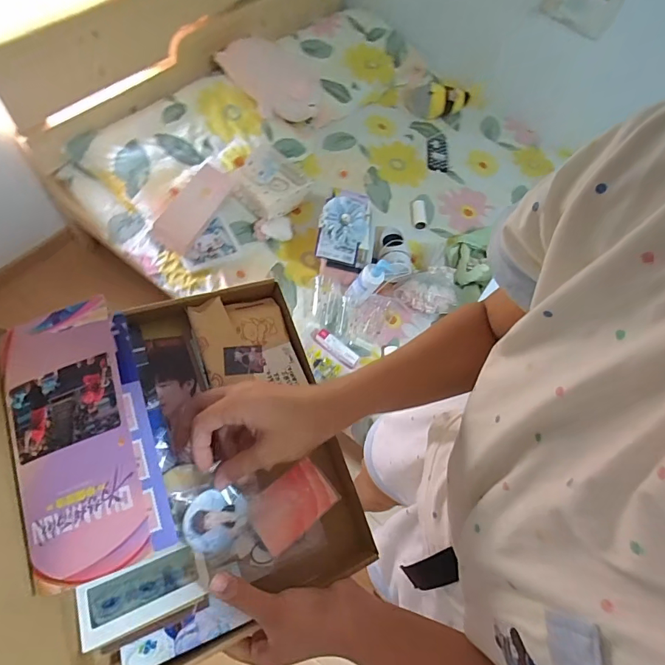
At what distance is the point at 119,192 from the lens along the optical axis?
123.9cm

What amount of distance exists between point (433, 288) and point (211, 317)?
0.880 metres

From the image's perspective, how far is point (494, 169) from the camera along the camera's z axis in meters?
1.555

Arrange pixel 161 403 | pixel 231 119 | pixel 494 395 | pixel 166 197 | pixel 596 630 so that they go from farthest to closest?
1. pixel 231 119
2. pixel 166 197
3. pixel 161 403
4. pixel 494 395
5. pixel 596 630

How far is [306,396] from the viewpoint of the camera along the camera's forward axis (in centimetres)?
36.1

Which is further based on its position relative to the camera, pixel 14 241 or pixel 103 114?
pixel 14 241

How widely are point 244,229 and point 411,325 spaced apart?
602 millimetres

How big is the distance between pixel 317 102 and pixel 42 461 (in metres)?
1.463

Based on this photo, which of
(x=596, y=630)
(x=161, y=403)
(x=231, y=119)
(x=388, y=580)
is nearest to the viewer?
(x=596, y=630)

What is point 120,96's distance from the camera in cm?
132.6

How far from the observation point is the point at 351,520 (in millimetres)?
425

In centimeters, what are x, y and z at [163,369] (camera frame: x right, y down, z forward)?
(-17.5, 3.8, 43.1)

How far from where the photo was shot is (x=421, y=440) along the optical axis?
56.9 centimetres

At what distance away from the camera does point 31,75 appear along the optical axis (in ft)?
3.731

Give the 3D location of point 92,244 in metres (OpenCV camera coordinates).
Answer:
(-0.874, -0.323, 1.518)

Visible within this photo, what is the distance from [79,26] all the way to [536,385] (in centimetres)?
142.1

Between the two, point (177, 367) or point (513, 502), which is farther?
point (177, 367)

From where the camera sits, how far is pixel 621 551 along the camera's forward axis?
0.214 m

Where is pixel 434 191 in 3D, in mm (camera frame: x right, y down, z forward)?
(363, -499, 1475)

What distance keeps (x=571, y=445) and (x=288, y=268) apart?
1125 millimetres

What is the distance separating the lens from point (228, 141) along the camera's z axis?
1409 millimetres

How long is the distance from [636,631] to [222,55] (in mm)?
1670
